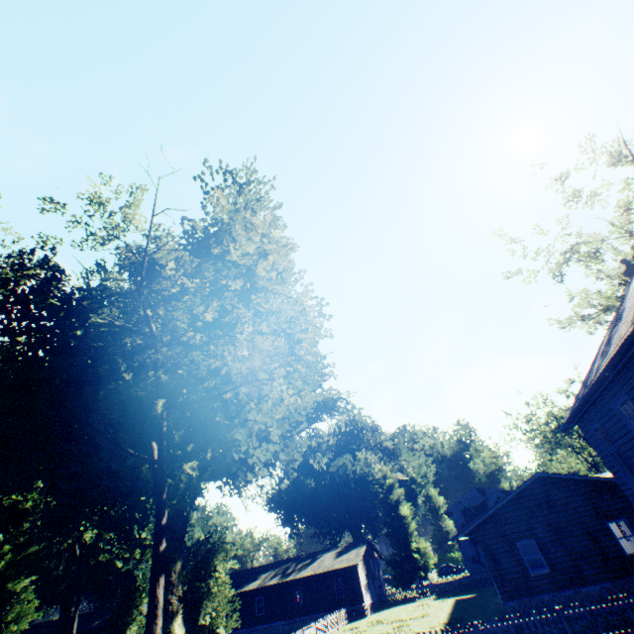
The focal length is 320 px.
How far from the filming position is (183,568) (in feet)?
195

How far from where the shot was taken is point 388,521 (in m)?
44.2

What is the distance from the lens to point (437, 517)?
242 ft

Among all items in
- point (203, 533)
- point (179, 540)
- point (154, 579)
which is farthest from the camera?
point (203, 533)

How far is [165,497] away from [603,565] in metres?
23.3

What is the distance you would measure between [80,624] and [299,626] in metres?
46.9

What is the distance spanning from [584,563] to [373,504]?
3658 cm

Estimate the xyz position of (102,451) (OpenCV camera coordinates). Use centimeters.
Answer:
(-1450, 908, 2144)

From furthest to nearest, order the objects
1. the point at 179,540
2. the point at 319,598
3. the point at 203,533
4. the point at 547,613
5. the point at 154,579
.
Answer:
the point at 203,533
the point at 319,598
the point at 179,540
the point at 547,613
the point at 154,579

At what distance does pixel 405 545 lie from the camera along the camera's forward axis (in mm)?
42188

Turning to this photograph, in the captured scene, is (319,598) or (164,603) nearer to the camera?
(164,603)

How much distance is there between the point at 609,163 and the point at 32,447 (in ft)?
109

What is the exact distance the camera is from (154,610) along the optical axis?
35.7 ft

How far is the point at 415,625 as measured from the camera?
23.9 m

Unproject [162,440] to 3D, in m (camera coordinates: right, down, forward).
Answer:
(-6.48, 5.19, 13.34)

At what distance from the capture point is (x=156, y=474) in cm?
1384

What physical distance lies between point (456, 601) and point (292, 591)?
1788cm

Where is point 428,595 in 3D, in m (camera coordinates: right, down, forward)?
(12.59, 31.50, 35.81)

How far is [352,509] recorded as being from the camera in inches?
2051

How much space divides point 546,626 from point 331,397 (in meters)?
30.2

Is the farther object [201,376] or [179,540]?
[179,540]

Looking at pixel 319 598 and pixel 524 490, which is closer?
pixel 524 490

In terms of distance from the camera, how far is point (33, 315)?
1664 centimetres
